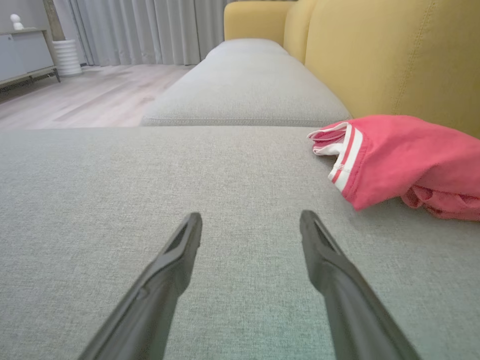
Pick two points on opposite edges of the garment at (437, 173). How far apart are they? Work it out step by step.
True span ≈ 8.8 cm
Edge pixels: (431, 214), (444, 126)
Span in the image = √((444 - 431)² + (214 - 126)²) = 89 px
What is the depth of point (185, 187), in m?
0.249
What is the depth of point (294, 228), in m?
0.211
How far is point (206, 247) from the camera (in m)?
0.193
